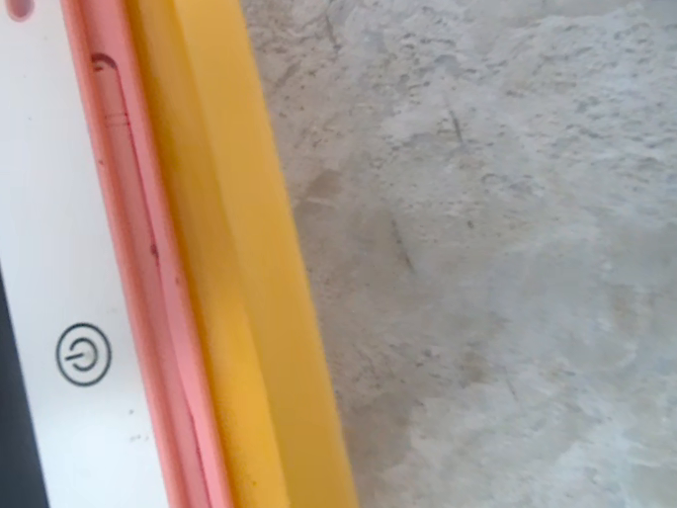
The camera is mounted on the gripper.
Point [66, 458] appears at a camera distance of 133 millimeters.
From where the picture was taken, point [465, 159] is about 151 millimeters away.
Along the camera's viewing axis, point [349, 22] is 152 millimeters out.
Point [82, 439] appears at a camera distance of 133 millimeters.
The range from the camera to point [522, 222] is 151 millimeters.
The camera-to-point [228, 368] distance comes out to 139 millimeters.
